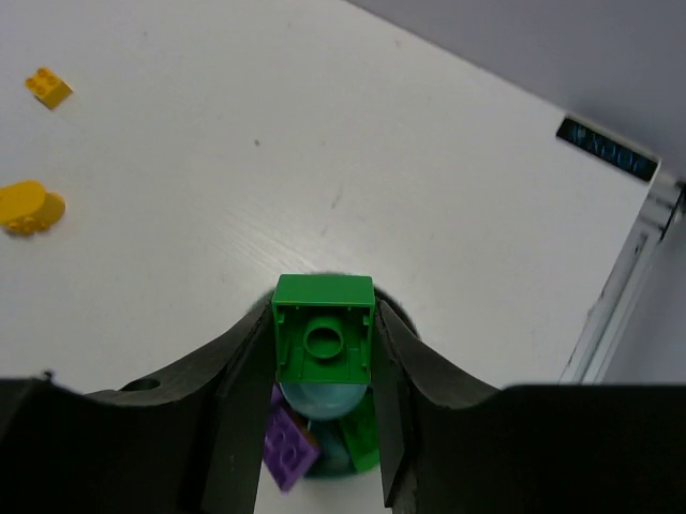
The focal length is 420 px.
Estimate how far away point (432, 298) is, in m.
0.416
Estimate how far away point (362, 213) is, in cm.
44.0
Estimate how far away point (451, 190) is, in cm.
44.6
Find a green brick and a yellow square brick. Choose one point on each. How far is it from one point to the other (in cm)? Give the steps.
Green brick: at (323, 311), depth ≈ 14.3 cm
Yellow square brick: at (48, 88), depth ≈ 46.4 cm
Offset across the image ≈ 38.6 cm
Depth offset = 46.4 - 14.3 = 32.1 cm
Total distance = √(offset across the image² + depth offset²) = √(38.6² + 32.1²) = 50.2 cm
